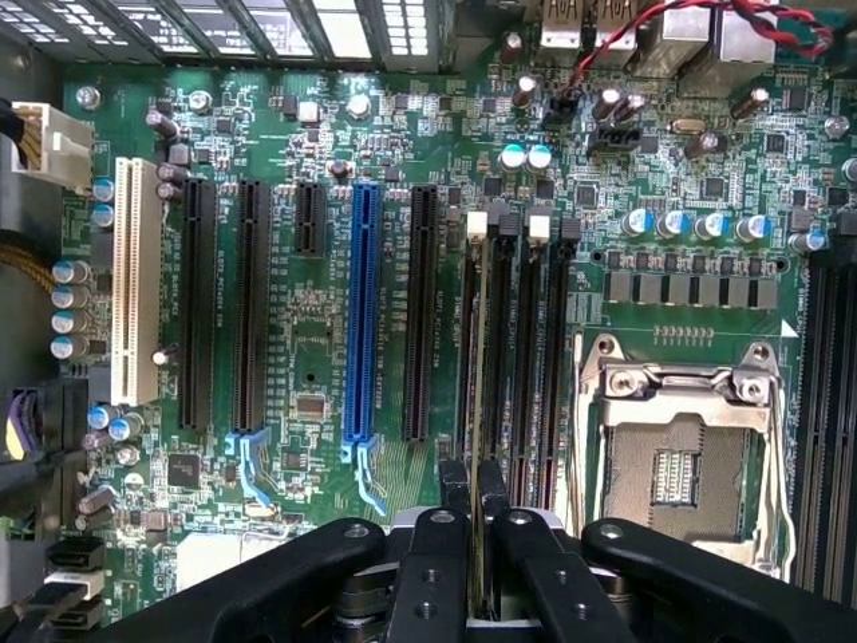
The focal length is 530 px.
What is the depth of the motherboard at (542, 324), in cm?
19.2
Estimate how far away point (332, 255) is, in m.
0.193
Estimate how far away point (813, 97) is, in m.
0.186
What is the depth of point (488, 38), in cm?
18.8
